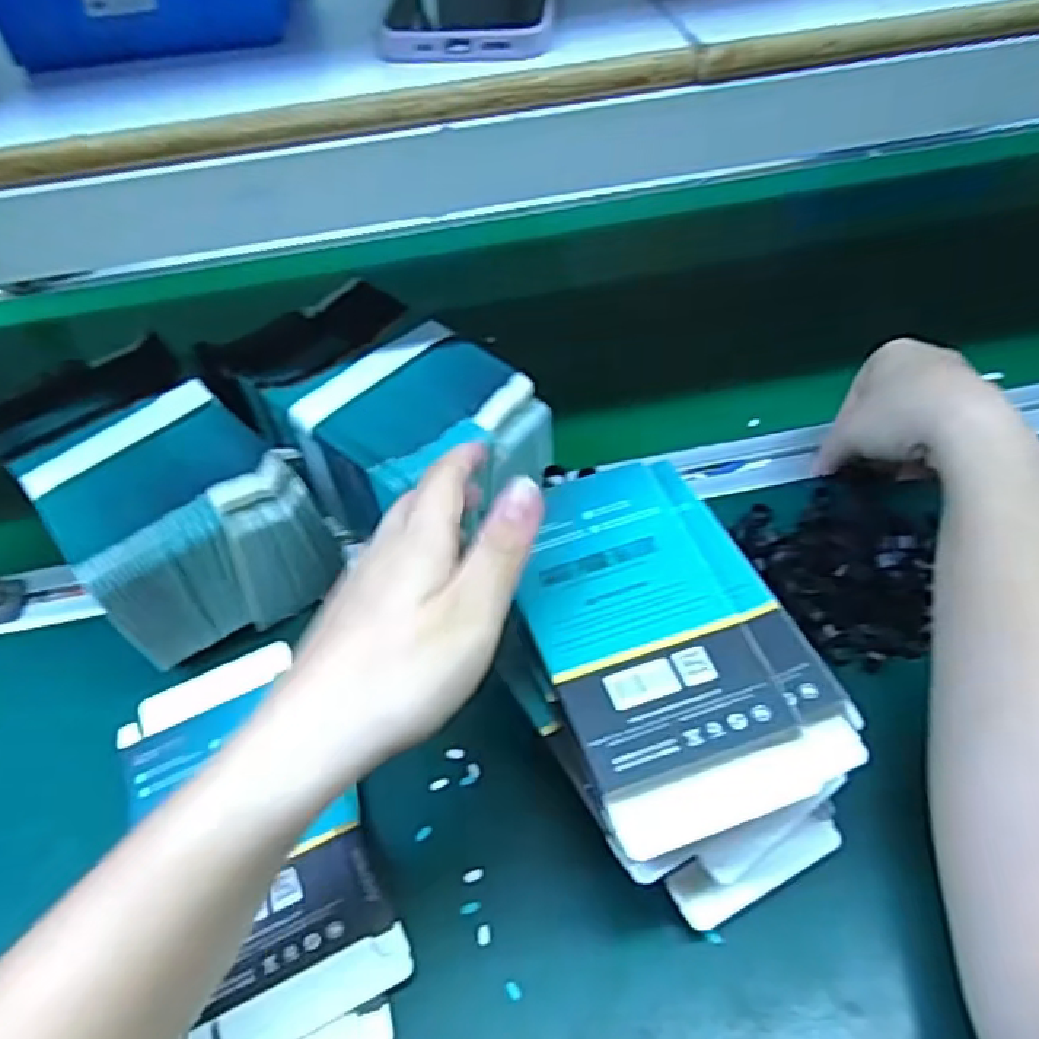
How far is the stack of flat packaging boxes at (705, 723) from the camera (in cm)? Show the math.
Edge pixels: (548, 489), (803, 872)
Physical size ≈ 20.0 cm
Apparent size = √((803 − 548)² + (872 − 489)²) = 460 px
Focal length ≈ 870 px
Distance from the camera = focal length × physical size / apparent size = 870 × 20.0 / 460 = 37.8 cm
